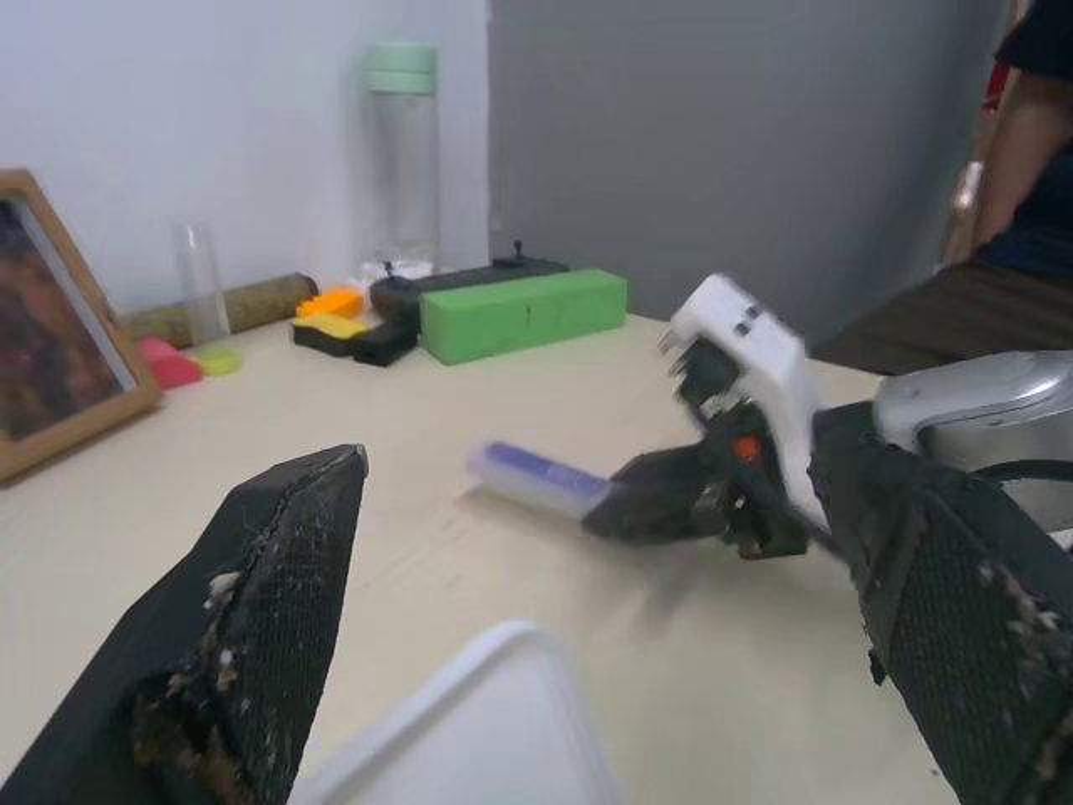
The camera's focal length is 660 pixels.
So how far away from us is the lid near (399,67) in this picture? Give it in cm. Answer: About 66.3 cm
So how long's the lid near (399,67)? Give it in cm. Answer: About 7.2 cm
